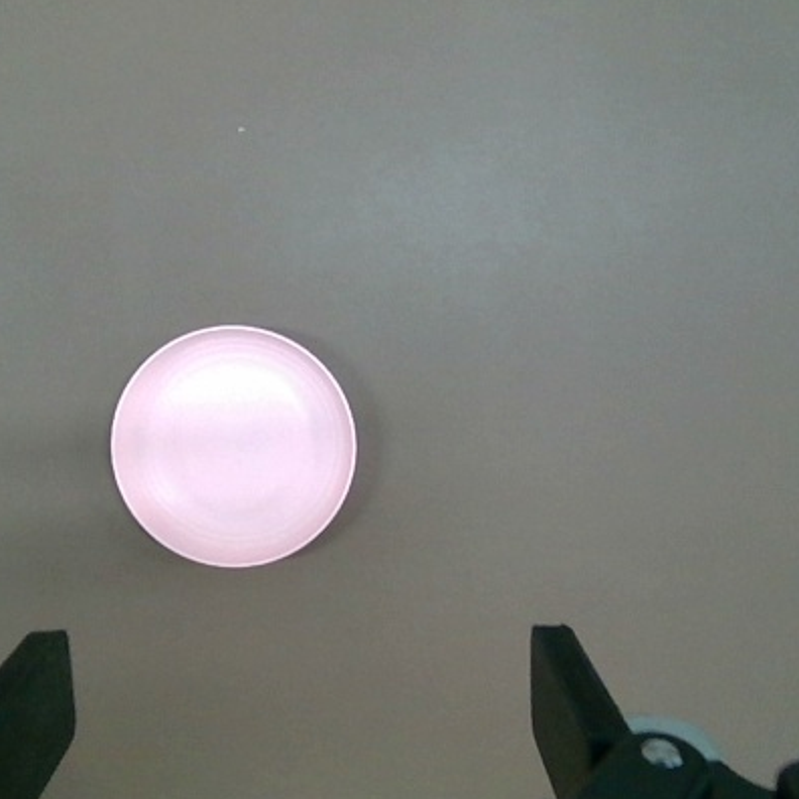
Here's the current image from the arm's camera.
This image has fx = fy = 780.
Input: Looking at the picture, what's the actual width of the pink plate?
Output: 19.8 cm
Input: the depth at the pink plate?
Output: 64.4 cm
